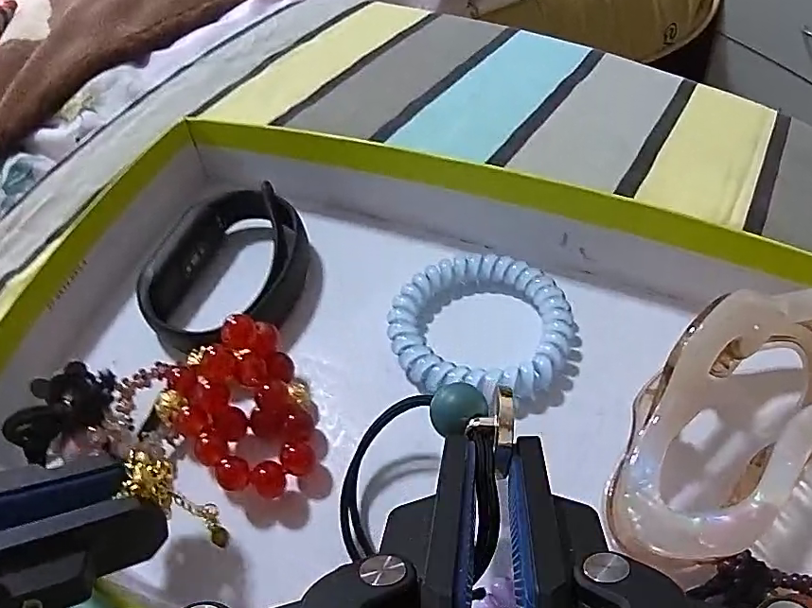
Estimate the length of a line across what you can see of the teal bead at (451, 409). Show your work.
Actual span ~ 1.3 cm
Endpoints: (432, 424), (478, 389)
Apparent span = sqrt((478 - 432)**2 + (424 - 389)**2) = 58 px
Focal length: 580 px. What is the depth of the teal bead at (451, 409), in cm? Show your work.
Depth = focal length * actual span / apparent span = 580 * 1.3 / 58 = 13.0 cm
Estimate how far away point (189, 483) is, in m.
0.146
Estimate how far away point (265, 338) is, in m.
0.151
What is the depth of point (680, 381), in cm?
12.4
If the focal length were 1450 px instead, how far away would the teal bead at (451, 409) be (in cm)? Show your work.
Depth = focal length * actual span / apparent span = 1450 * 1.3 / 58 = 32.5 cm
